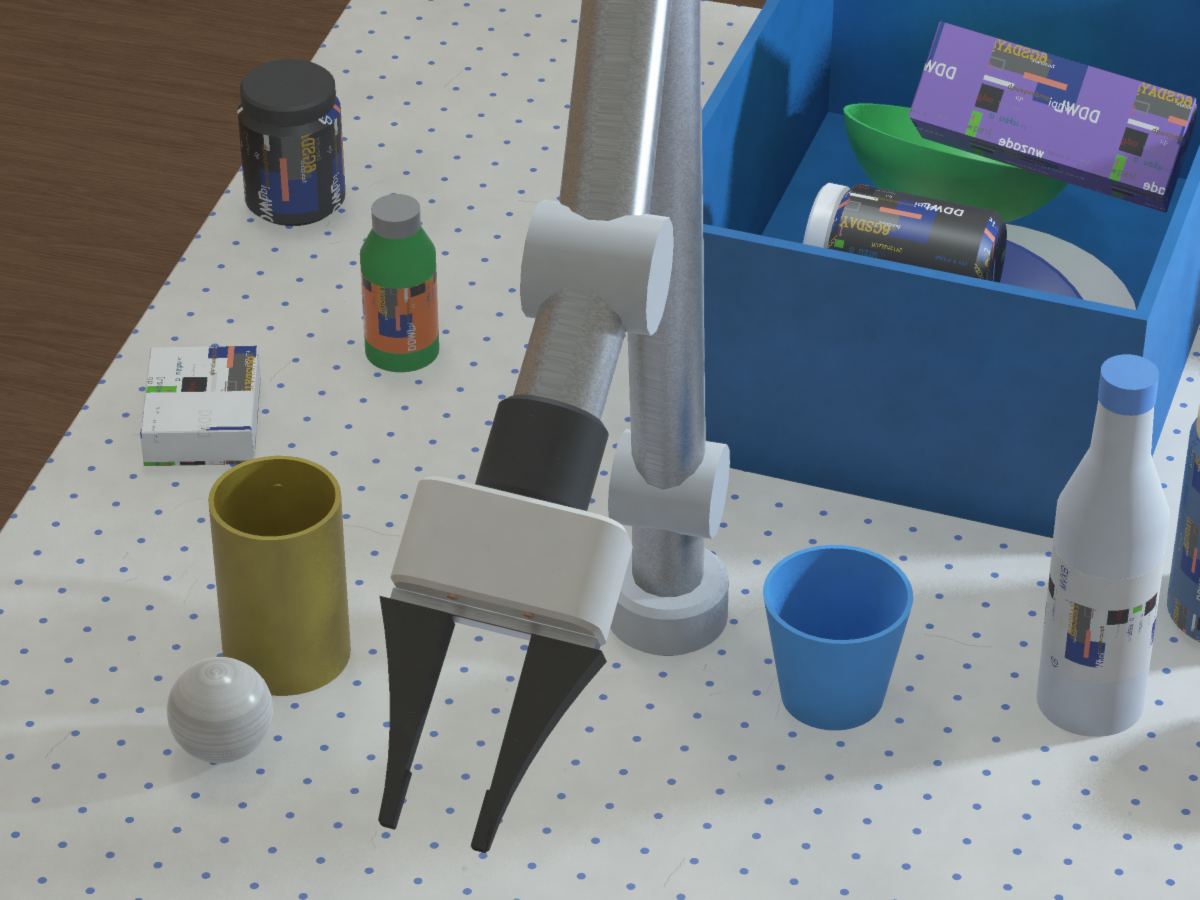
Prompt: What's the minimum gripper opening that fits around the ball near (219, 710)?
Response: 0.06 metres, roughly.

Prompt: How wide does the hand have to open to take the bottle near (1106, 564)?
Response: Around 0.06 metres, I'd say.

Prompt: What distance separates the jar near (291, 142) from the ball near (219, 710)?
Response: It's about 0.51 metres.

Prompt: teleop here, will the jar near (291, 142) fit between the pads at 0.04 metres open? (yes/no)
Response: no

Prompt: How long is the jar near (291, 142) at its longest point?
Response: Looks like 0.11 metres.

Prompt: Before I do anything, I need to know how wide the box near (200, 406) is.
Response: About 0.07 metres across.

